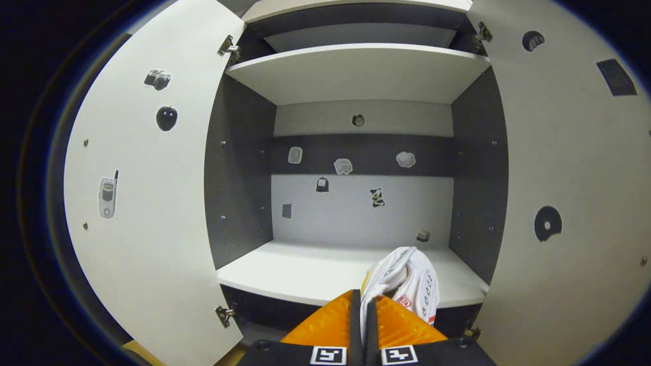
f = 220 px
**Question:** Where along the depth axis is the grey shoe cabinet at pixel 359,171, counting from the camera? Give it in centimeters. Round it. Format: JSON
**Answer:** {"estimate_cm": 50}

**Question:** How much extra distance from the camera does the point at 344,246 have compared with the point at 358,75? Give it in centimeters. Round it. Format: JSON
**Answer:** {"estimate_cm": 13}

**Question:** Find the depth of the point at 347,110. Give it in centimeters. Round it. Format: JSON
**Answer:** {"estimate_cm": 51}

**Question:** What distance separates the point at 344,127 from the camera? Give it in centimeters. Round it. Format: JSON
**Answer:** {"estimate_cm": 51}

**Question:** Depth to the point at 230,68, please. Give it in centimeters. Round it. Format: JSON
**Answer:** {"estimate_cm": 32}

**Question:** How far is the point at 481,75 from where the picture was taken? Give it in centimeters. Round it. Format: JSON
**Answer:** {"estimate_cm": 26}

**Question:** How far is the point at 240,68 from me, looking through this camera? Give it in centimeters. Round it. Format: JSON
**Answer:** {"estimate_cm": 32}

